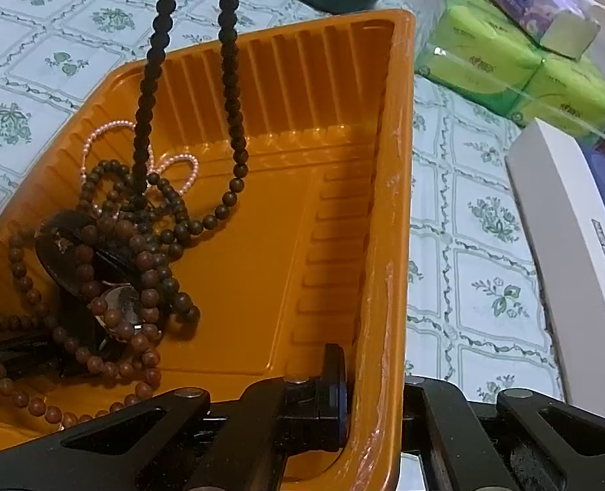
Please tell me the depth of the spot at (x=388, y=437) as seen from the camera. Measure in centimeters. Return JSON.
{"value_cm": 9.1}
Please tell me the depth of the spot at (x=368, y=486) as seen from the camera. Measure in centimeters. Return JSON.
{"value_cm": 8.4}
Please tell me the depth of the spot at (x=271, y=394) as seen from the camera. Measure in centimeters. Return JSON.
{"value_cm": 9.2}
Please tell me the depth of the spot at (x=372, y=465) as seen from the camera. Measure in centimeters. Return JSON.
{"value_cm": 8.7}
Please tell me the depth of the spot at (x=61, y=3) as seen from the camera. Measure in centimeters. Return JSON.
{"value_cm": 40.2}
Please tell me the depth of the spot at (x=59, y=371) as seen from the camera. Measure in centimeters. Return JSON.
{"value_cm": 20.7}
